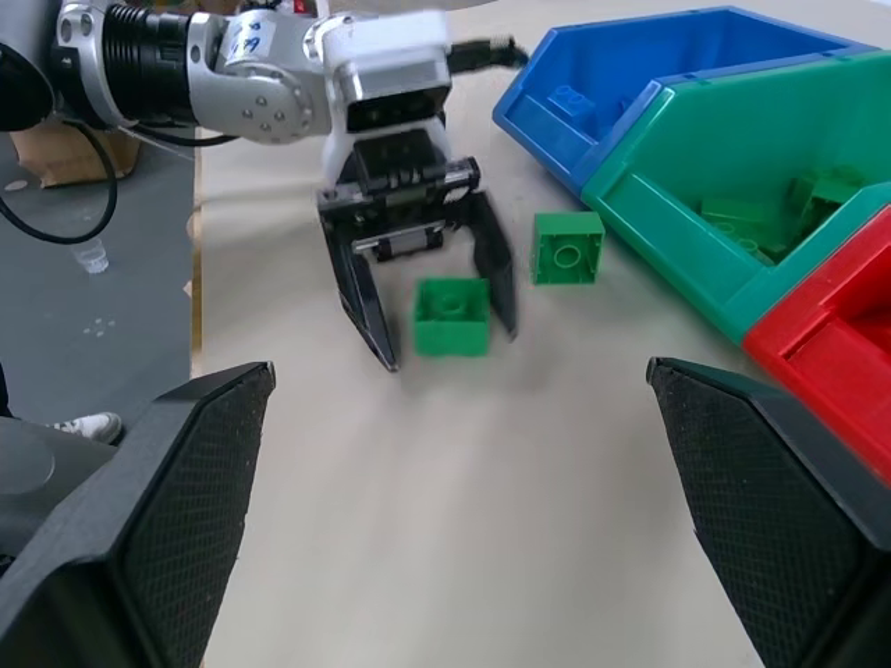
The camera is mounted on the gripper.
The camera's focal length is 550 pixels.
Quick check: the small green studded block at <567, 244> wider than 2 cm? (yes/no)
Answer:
yes
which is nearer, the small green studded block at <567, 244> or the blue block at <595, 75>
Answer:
the small green studded block
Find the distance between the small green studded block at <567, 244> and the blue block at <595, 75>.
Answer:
7.0 in
